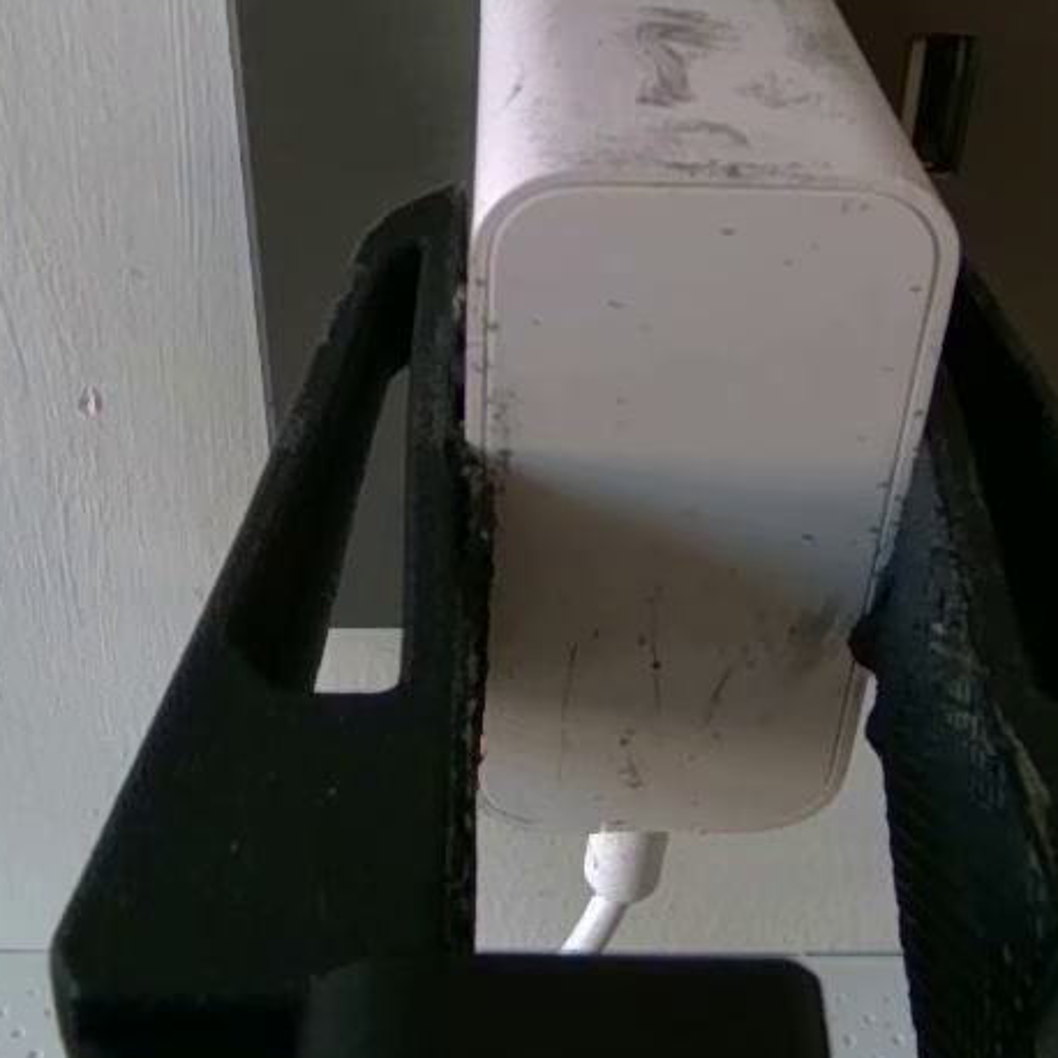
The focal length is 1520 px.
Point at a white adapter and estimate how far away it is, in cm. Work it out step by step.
Position in the image: (714, 229)
Edge pixels: (467, 369), (928, 394)
Span in pixels = √((928 - 467)² + (394 - 369)²) = 462 px
Real span ≈ 2.8 cm
Distance from the camera = focal length × real span / span in pixels = 1520 × 2.8 / 462 = 9.2 cm
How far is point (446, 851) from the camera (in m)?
0.072
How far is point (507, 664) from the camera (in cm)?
10.5
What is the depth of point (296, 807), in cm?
7.3
